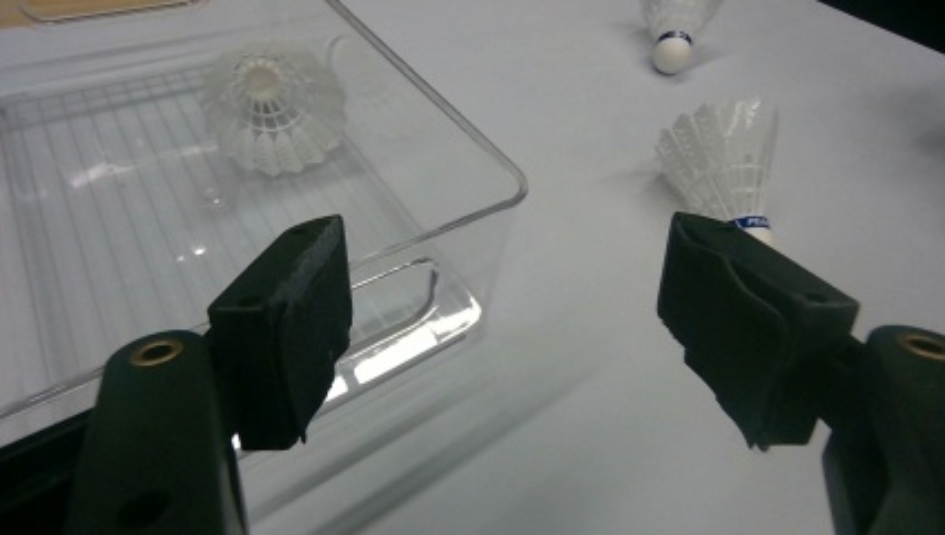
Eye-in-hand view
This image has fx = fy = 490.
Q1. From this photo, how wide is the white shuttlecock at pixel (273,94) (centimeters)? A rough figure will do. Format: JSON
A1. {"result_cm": 8}

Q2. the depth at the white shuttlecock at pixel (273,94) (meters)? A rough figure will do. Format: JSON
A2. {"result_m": 0.27}

